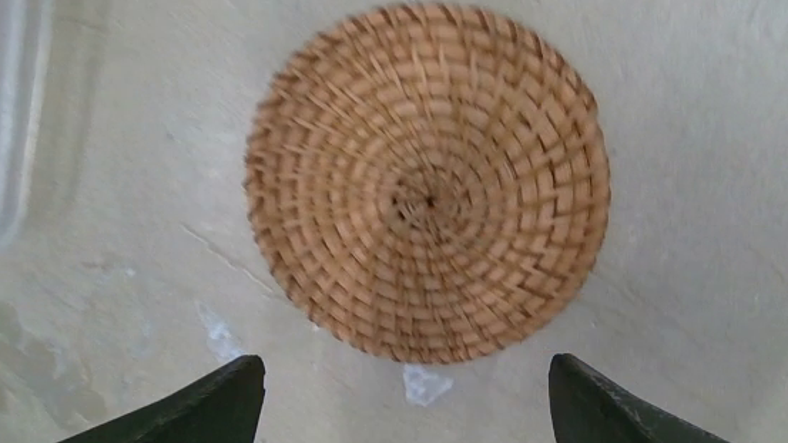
I'm about to grab the woven coaster. How wide is it?
1: 4.3 inches
2: 2.7 inches
1
